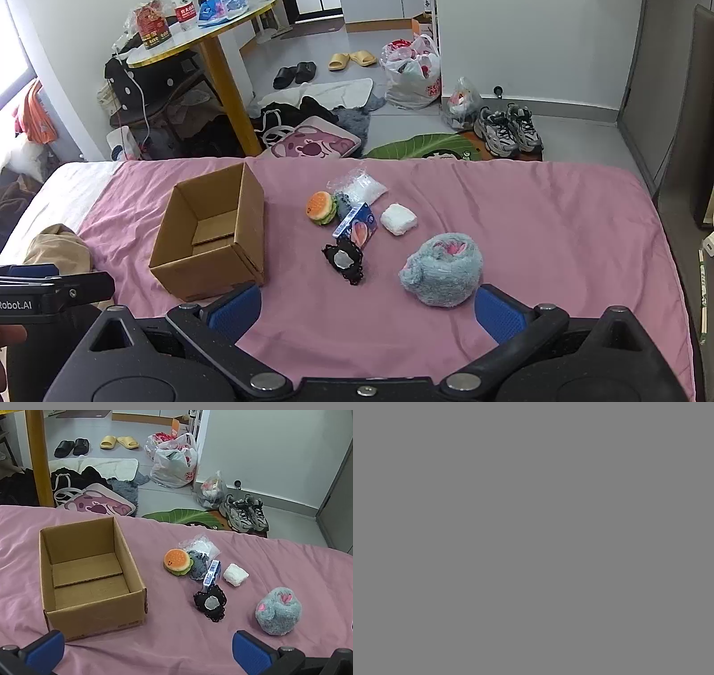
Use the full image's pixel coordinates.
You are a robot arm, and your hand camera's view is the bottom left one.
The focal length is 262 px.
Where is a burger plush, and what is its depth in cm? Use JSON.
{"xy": [177, 563], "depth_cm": 50.6}
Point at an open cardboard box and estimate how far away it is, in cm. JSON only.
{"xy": [91, 578], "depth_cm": 49.3}
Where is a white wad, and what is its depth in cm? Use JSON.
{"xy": [235, 575], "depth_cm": 50.7}
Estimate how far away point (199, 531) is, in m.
0.610
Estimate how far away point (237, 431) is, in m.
1.211
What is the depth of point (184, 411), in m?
2.144
